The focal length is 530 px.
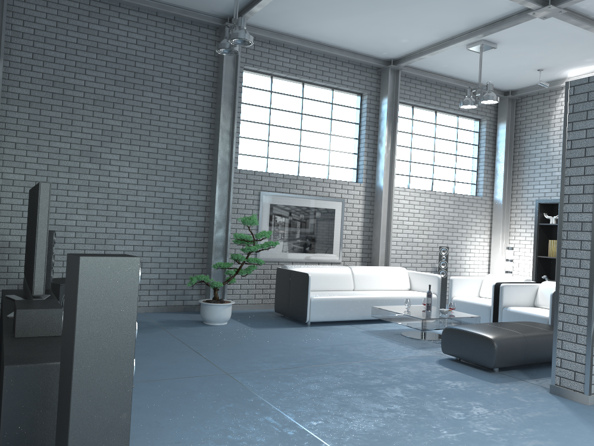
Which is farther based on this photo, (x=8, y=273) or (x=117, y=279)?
(x=8, y=273)

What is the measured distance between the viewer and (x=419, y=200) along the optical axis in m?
9.20

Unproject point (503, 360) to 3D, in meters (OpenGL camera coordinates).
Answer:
(1.84, -1.22, -4.72)

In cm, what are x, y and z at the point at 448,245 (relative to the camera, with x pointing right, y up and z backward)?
(274, -41, -955)

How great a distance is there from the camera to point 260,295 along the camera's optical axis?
772cm

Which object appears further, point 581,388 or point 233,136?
point 233,136

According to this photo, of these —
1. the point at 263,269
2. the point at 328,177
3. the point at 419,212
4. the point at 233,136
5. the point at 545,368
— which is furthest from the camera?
the point at 419,212

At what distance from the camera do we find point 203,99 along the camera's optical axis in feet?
23.8

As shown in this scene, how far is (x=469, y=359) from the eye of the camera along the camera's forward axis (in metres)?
4.92

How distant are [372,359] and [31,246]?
10.2 ft

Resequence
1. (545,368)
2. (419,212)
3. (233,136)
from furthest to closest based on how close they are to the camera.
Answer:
(419,212) > (233,136) > (545,368)

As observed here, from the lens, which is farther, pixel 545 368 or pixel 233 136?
pixel 233 136

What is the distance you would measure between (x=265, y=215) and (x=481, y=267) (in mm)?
4646

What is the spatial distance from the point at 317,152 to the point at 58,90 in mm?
3832

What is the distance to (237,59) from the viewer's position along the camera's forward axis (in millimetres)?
7180

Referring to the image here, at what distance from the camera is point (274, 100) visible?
800 cm

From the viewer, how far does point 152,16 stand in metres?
6.88

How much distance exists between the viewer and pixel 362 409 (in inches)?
141

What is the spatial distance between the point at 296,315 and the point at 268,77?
3606 millimetres

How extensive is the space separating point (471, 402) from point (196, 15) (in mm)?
5716

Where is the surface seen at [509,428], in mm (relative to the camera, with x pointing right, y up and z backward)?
(1359, -1311, -3382)

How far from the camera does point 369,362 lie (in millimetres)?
4886

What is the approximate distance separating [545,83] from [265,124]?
457 cm
